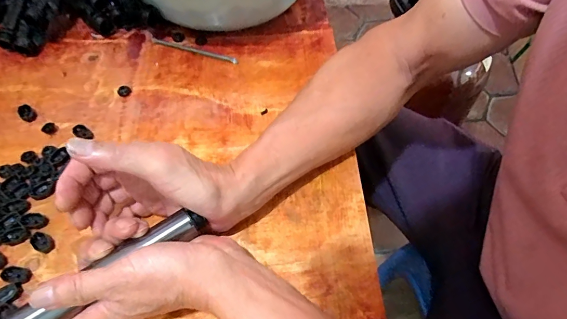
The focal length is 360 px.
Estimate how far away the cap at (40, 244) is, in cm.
32.8
